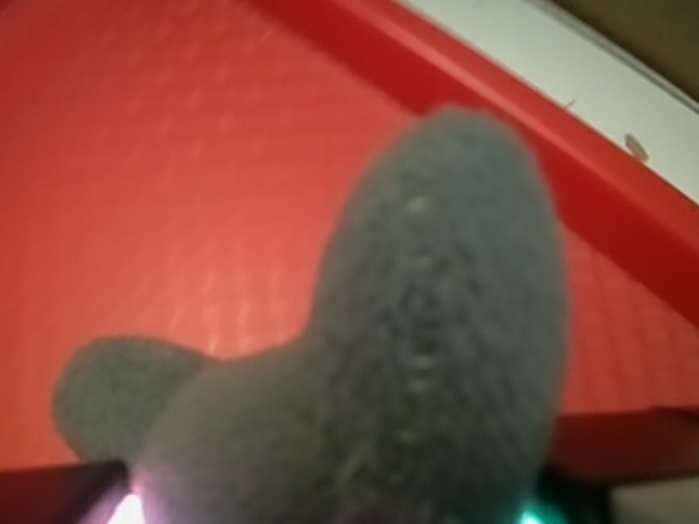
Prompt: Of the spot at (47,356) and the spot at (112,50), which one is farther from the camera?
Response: I'd go with the spot at (112,50).

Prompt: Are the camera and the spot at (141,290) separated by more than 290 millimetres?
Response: No

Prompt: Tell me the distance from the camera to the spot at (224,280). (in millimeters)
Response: Maybe 142 millimetres.

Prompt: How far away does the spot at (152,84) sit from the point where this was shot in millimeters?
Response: Approximately 155 millimetres.

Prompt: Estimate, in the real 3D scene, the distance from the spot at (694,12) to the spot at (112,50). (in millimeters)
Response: I get 168 millimetres.

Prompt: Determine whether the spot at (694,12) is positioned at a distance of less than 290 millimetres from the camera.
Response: Yes

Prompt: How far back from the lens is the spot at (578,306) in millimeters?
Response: Looks like 148 millimetres.

